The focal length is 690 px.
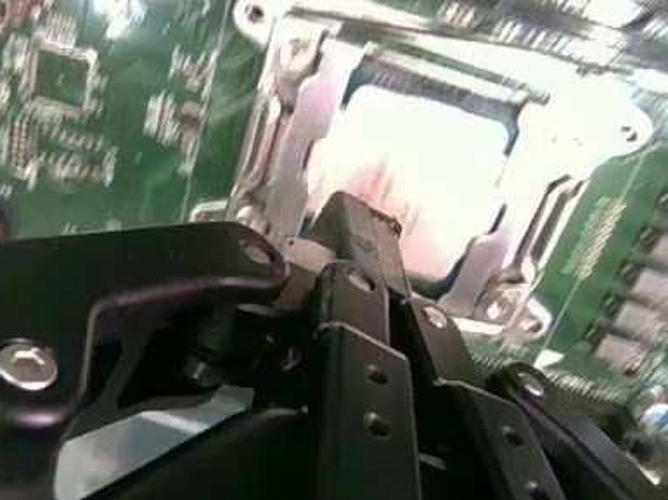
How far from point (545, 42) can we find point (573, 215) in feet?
0.147

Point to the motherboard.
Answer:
(14, 87)

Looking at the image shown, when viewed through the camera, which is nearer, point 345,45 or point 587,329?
point 345,45

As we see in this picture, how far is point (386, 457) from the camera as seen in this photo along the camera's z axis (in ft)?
0.263

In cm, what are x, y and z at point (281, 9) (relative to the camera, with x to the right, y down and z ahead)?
(-1.3, -5.7, 16.5)

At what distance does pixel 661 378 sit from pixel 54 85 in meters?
0.186

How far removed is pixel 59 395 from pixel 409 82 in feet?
0.390

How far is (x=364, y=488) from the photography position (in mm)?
73

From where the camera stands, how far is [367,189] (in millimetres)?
175

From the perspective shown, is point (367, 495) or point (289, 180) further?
point (289, 180)

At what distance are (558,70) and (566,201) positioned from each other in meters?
0.032

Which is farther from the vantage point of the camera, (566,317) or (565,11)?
(566,317)

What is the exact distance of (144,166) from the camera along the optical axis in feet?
0.608

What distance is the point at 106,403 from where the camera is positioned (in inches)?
3.82

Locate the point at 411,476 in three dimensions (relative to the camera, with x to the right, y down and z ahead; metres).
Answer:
(0.009, 0.026, 0.079)

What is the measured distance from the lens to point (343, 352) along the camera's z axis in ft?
0.318

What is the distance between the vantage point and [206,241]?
0.376 ft

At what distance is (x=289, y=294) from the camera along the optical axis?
12.4cm
